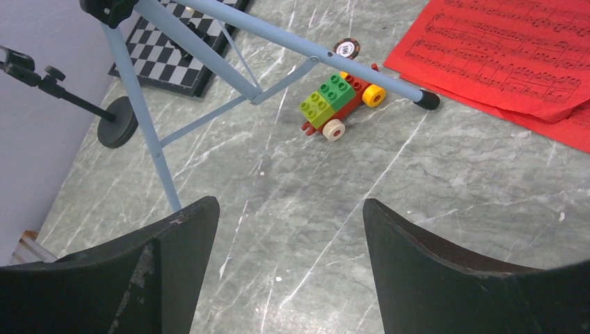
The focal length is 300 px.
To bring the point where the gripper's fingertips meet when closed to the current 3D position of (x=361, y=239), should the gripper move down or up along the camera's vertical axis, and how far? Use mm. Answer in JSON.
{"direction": "down", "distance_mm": 64}

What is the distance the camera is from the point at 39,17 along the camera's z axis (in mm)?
611

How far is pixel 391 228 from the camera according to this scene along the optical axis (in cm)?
10.3

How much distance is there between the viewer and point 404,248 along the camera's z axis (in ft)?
0.295

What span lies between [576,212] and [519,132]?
86 millimetres

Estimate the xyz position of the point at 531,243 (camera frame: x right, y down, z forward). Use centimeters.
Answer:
(20.7, 7.0, 26.8)

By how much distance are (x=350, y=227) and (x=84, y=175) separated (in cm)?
59.0

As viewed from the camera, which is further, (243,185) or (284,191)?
(243,185)

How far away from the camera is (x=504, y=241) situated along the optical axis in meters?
0.277

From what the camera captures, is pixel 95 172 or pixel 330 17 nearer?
pixel 330 17

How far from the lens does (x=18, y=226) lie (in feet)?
2.099

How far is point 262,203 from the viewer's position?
0.409 m

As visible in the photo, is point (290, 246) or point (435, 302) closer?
point (435, 302)

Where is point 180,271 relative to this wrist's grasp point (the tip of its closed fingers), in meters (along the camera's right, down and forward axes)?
(-0.036, 0.018, -0.044)

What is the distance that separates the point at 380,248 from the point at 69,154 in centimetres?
81.2

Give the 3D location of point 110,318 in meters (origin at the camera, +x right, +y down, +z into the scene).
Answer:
(-0.043, 0.035, 0.067)

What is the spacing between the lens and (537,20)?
325 millimetres

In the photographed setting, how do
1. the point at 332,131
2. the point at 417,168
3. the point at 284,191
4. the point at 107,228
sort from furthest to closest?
the point at 107,228
the point at 284,191
the point at 332,131
the point at 417,168

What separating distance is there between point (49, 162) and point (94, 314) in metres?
0.794

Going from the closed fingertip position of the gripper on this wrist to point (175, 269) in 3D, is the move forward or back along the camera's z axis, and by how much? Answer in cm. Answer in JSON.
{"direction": "back", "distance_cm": 4.8}

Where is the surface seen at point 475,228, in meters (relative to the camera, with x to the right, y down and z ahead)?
(0.170, 0.061, 0.291)

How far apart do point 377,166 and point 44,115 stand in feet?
2.336

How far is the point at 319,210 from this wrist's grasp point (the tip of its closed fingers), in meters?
0.225

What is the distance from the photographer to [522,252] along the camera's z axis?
0.882 feet

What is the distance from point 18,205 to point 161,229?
0.771 metres

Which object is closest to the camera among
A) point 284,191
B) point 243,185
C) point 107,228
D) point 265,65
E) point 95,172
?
point 284,191

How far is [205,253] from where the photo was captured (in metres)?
0.133
